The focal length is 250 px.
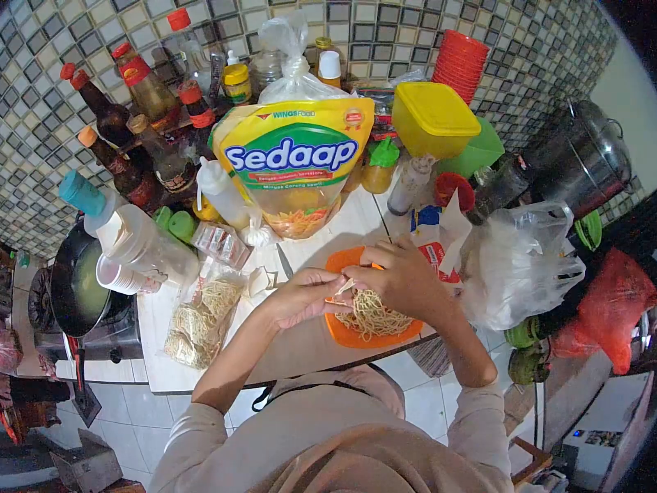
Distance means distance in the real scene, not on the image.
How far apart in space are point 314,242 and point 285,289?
20.4 centimetres

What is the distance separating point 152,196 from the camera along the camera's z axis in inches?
15.68

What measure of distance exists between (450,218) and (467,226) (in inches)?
1.57

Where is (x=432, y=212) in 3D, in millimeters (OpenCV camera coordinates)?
(206, -66, 466)

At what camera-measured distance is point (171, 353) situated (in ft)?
1.169

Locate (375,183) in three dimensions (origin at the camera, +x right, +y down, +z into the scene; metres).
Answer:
(0.102, -0.133, 0.523)

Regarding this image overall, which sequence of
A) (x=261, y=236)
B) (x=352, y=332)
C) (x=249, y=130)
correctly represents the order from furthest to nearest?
(x=261, y=236), (x=352, y=332), (x=249, y=130)

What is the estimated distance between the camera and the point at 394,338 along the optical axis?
409mm

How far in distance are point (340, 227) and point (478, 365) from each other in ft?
1.186

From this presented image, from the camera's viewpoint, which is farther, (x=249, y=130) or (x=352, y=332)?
(x=352, y=332)

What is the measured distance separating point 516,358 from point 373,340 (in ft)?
5.019

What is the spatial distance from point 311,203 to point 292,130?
9.14 inches

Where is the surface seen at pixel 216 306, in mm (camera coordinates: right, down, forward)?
(-192, 103, 398)

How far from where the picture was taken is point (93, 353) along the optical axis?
450 millimetres

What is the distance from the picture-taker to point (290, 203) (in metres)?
0.532

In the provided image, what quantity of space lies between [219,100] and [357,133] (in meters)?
0.239

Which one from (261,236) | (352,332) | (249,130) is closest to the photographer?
(249,130)

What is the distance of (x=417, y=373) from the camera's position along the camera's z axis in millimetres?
1194

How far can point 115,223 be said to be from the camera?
25.8 cm

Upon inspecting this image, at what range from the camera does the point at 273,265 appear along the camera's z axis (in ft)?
1.583

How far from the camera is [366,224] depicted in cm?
51.9
